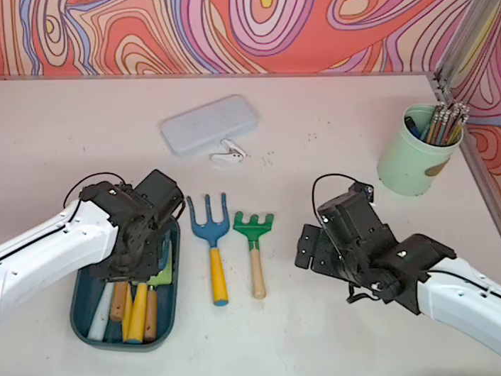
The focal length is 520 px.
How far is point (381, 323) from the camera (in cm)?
86.9
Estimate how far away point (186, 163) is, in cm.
107.3
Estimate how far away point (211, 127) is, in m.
1.121
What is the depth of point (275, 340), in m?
0.854
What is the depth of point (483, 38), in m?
1.129
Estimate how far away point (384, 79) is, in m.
1.270
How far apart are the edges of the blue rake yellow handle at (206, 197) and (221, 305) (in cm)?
21.3
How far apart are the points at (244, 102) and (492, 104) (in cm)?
51.9
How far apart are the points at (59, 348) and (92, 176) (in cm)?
28.1
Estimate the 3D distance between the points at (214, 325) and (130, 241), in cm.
34.2
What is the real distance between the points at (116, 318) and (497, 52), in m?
0.927
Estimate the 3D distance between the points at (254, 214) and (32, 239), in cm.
52.7
